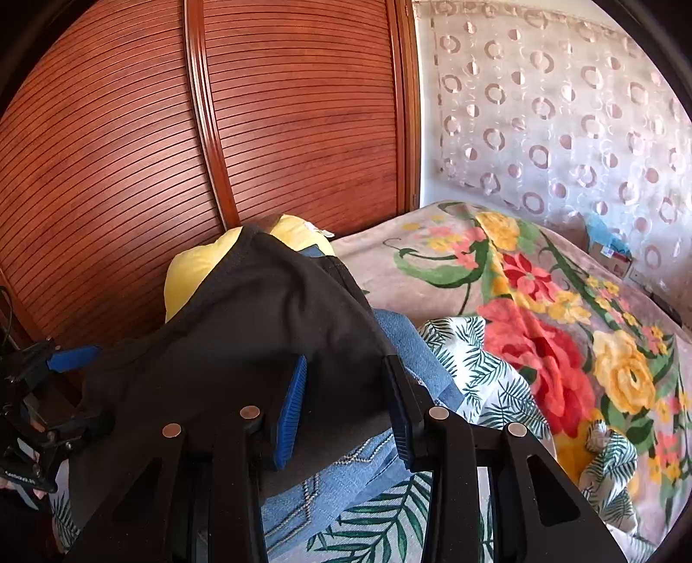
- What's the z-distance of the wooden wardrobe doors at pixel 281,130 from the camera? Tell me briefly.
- About 60.9 centimeters from the camera.
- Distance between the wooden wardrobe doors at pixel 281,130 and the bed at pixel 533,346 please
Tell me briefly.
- My estimate is 84.7 centimeters.
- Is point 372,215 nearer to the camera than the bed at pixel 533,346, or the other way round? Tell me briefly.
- It's the bed at pixel 533,346.
